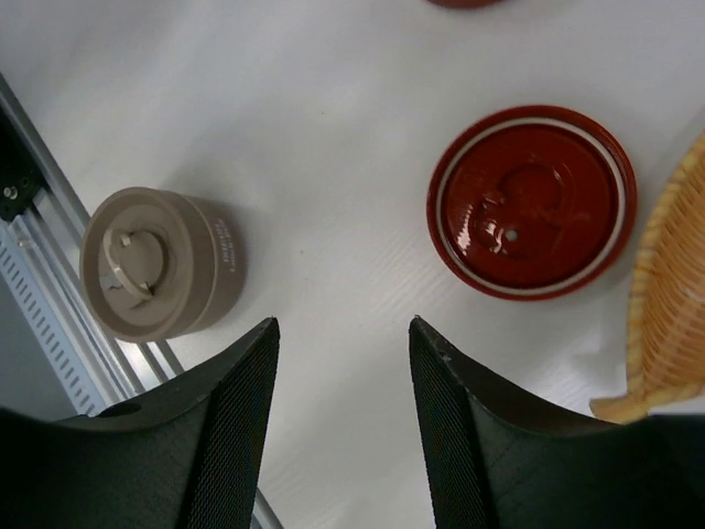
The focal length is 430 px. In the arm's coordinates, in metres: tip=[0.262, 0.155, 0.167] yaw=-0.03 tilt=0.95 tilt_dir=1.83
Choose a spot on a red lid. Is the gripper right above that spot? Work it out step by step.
Red lid: at (532, 204)
Where the gripper would land: (428, 302)
Offset right in the image ~ 0.066 m
Offset up in the image ~ 0.062 m
Image right, in the arm's axes = (cos(yaw), sin(yaw)) = (cos(-0.03), sin(-0.03)) = (1.000, -0.030)
Image up, in the arm's axes = (-sin(yaw), cos(yaw)) = (0.030, 1.000)
Move = offset right * image right + offset up * image up = 0.066 * (1.000, -0.030) + 0.062 * (0.030, 1.000) = (0.068, 0.060) m
Goal = tip + move = (0.262, 0.155) + (0.068, 0.060) = (0.330, 0.215) m
Distance to move = sqrt(0.068**2 + 0.060**2) = 0.091 m
Lined up (within 0.02 m)? 0.091 >= 0.02, so no
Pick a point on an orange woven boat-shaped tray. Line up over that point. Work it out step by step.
Orange woven boat-shaped tray: at (666, 298)
Where the gripper would land: (428, 302)
Offset right in the image ~ 0.131 m
Offset up in the image ~ 0.008 m
Image right, in the arm's axes = (cos(yaw), sin(yaw)) = (cos(-0.03), sin(-0.03)) = (1.000, -0.030)
Image up, in the arm's axes = (-sin(yaw), cos(yaw)) = (0.030, 1.000)
Move = offset right * image right + offset up * image up = 0.131 * (1.000, -0.030) + 0.008 * (0.030, 1.000) = (0.131, 0.004) m
Goal = tip + move = (0.262, 0.155) + (0.131, 0.004) = (0.393, 0.159) m
Distance to move = sqrt(0.131**2 + 0.004**2) = 0.131 m
Already lined up (within 0.02 m)? 0.131 >= 0.02, so no
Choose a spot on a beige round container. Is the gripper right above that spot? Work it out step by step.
Beige round container: at (160, 272)
Where the gripper would land: (428, 302)
Offset right in the image ~ -0.180 m
Offset up in the image ~ 0.018 m
Image right, in the arm's axes = (cos(yaw), sin(yaw)) = (cos(-0.03), sin(-0.03)) = (1.000, -0.030)
Image up, in the arm's axes = (-sin(yaw), cos(yaw)) = (0.030, 1.000)
Move = offset right * image right + offset up * image up = -0.180 * (1.000, -0.030) + 0.018 * (0.030, 1.000) = (-0.179, 0.023) m
Goal = tip + move = (0.262, 0.155) + (-0.179, 0.023) = (0.083, 0.178) m
Distance to move = sqrt((-0.179)**2 + 0.023**2) = 0.180 m
Lined up (within 0.02 m)? 0.180 >= 0.02, so no
